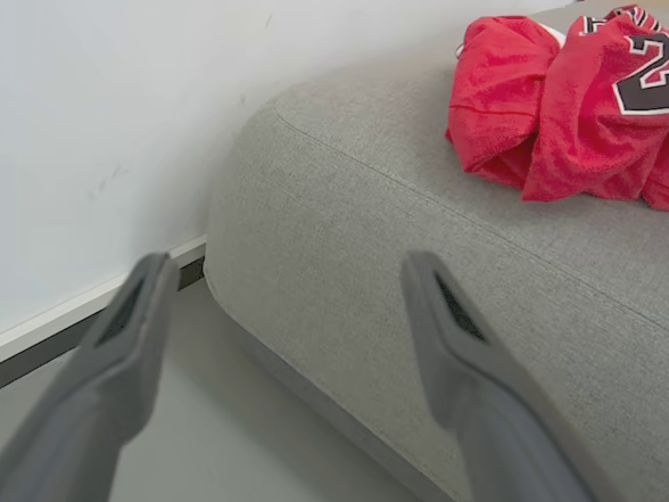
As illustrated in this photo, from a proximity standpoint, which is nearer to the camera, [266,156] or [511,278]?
[511,278]

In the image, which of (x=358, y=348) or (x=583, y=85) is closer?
(x=583, y=85)

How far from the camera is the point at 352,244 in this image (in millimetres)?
454

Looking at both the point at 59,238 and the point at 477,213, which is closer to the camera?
the point at 477,213

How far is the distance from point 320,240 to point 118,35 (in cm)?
26.1

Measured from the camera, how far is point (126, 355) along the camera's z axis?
7.8 cm

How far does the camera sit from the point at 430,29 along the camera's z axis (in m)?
0.948

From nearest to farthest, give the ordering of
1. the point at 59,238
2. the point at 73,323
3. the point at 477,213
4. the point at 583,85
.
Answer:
the point at 583,85 → the point at 477,213 → the point at 59,238 → the point at 73,323

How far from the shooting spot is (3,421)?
53.9 centimetres

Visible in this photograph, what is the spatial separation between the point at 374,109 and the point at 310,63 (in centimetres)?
28.1

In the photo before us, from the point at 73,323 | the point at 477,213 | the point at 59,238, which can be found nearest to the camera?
the point at 477,213

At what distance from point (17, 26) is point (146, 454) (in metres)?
0.417

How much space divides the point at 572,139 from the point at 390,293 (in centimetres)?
16.8

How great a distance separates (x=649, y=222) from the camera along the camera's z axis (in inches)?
16.31

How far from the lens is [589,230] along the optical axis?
1.335ft

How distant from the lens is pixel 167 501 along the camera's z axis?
52.6 centimetres

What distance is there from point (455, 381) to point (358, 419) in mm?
465

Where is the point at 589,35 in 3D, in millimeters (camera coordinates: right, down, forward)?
(174, -147, 388)

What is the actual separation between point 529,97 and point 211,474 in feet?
1.485

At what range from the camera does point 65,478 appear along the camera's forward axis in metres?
0.063

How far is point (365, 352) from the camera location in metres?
0.480

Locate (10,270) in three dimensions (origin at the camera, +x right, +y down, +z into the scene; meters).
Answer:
(-0.313, 0.019, 0.507)

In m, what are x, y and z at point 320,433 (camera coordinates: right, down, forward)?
(-0.017, 0.201, 0.627)
